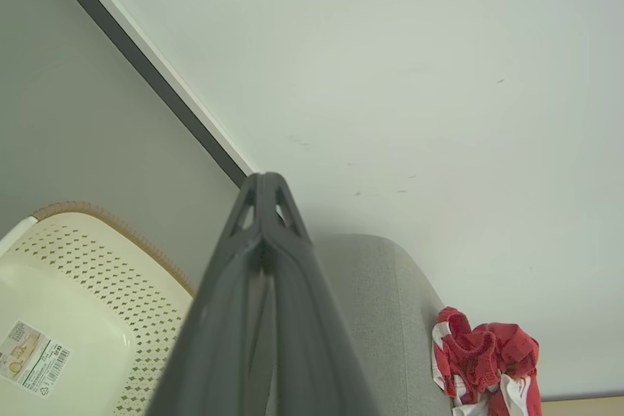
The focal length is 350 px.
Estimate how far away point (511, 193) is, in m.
0.750
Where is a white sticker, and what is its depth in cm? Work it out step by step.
Location: (30, 357)
Endpoints: (2, 343), (59, 374)
Apparent size = sqrt((59 - 2)^2 + (374 - 343)^2) = 65 px
Physical size: about 8.2 cm
Depth = focal length * physical size / apparent size = 350 * 8.2 / 65 = 44.2 cm
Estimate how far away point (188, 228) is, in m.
0.710
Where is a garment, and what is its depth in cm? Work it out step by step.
Location: (484, 357)
Endpoints: (432, 361), (536, 361)
Apparent size = 536 - 432 = 104 px
Physical size: about 16.8 cm
Depth = focal length * physical size / apparent size = 350 * 16.8 / 104 = 56.5 cm
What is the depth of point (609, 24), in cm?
51.2
